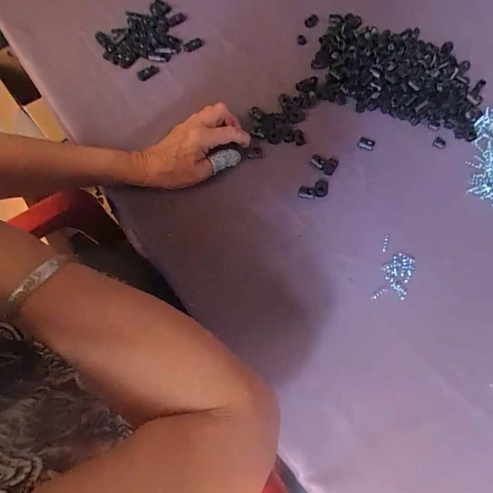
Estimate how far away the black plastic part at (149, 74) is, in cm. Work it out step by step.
Edges: (138, 78), (158, 67)
Physical size ~ 3.4 cm
Apparent size = sqrt((158 - 138)**2 + (78 - 67)**2) = 23 px
Focal length ~ 340 px
Depth = focal length * physical size / apparent size = 340 * 3.4 / 23 = 50.3 cm
